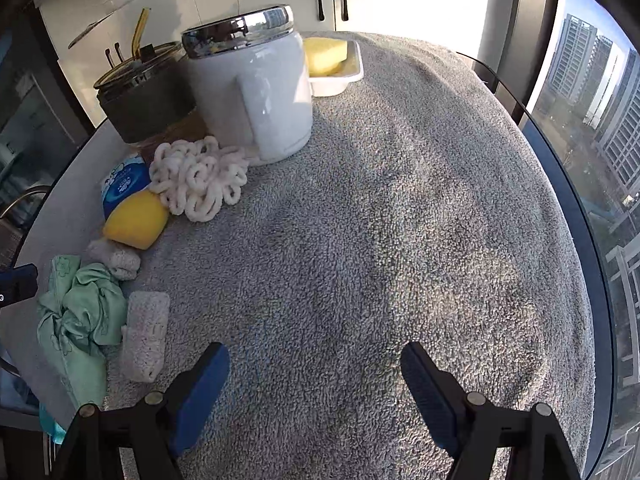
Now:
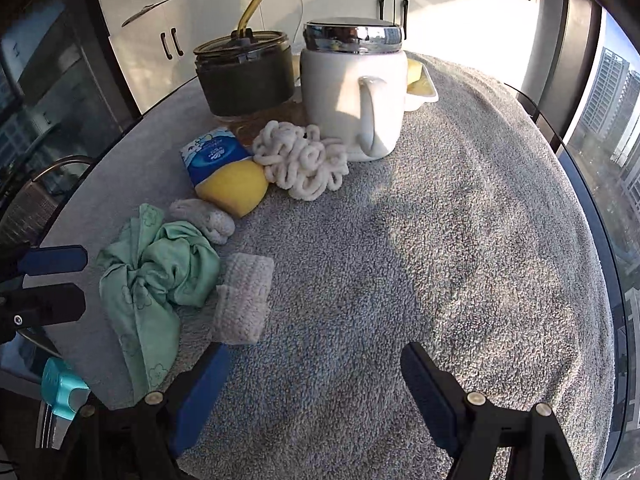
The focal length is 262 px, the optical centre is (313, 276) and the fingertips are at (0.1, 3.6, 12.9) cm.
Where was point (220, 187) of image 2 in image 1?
[117, 225]
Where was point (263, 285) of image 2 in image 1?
[156, 323]
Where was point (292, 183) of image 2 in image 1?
[183, 207]
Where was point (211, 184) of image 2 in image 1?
[111, 222]
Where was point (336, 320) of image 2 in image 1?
[229, 352]
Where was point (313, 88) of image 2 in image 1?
[202, 97]
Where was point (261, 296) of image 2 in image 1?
[155, 334]
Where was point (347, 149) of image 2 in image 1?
[246, 155]
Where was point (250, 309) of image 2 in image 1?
[144, 349]
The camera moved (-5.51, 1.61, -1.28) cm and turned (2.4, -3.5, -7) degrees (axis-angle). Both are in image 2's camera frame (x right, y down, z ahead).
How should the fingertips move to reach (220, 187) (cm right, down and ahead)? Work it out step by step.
Same point in image 1: (117, 225)
Lens distortion: too large to triangulate
Depth by eye: about 15.8 cm
Right of the camera: about -6.1 cm
Down from the camera: about -5.9 cm
From the fingertips = (right, down, depth) - fingertips = (-6.1, -5.9, 15.8) - (0.1, 3.6, 12.9) = (-6.2, -9.5, 2.9) cm
Between the fingers? no
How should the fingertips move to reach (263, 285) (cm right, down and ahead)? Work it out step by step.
Same point in image 1: (156, 323)
Lens distortion: too large to triangulate
Depth by eye: about 14.4 cm
Right of the camera = (x - centre x) * depth / focal length = (263 - 313) * 14.4 / 262 = -2.7 cm
Down from the camera = (y - centre y) * depth / focal length = (285 - 276) * 14.4 / 262 = 0.5 cm
From the fingertips = (right, down, depth) - fingertips = (-2.7, 0.5, 14.4) - (0.1, 3.6, 12.9) = (-2.8, -3.1, 1.5) cm
Between the fingers? no
